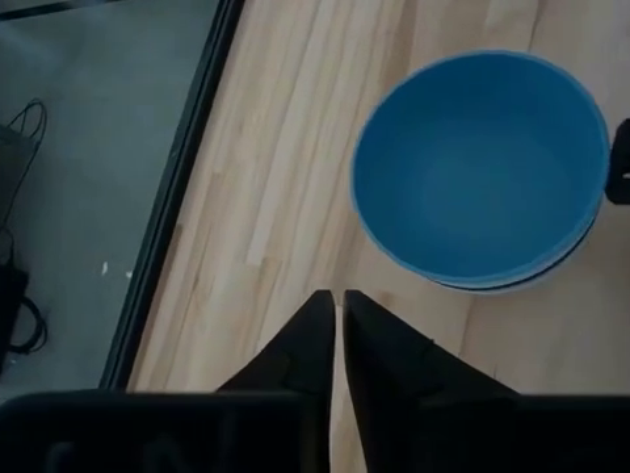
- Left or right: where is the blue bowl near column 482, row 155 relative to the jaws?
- right
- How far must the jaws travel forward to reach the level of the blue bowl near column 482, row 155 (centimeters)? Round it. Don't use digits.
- seventeen centimetres
